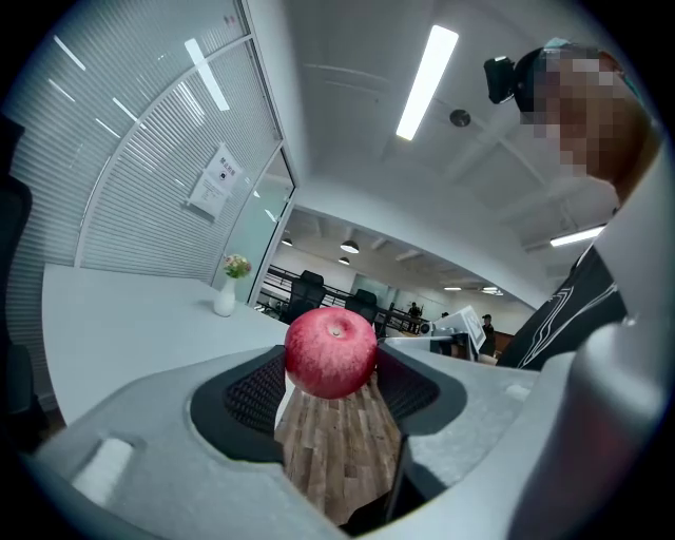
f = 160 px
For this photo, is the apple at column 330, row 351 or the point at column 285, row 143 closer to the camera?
the apple at column 330, row 351
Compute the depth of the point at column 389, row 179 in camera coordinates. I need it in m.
2.656 metres
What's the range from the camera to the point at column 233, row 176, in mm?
1073 millimetres
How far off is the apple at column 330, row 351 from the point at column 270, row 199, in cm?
227.7 centimetres
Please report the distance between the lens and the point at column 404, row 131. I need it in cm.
136.5 centimetres
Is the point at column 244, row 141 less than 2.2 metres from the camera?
yes
